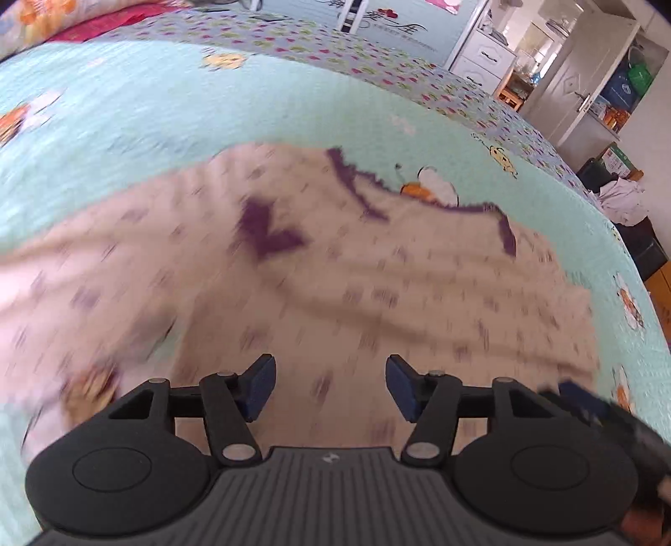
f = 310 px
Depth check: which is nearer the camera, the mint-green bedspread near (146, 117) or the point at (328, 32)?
the mint-green bedspread near (146, 117)
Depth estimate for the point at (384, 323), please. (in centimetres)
20.6 centimetres
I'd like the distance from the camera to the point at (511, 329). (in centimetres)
24.5 centimetres
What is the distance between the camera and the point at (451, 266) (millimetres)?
260 millimetres
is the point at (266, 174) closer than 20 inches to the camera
yep
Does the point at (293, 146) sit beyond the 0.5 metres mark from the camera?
nope
